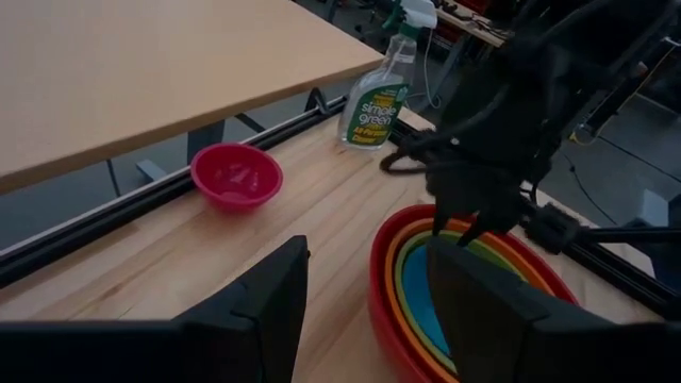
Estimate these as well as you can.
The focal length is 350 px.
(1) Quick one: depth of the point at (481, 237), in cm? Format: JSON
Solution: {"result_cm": 43.8}
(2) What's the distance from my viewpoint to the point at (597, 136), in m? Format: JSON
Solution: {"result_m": 3.745}
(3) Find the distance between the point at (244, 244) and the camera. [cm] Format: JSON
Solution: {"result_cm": 43.4}
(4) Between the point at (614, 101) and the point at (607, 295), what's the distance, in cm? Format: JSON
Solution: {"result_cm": 395.1}
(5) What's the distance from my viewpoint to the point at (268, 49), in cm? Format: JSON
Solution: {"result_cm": 77.3}
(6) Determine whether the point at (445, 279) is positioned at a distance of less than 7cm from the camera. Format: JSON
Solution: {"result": false}
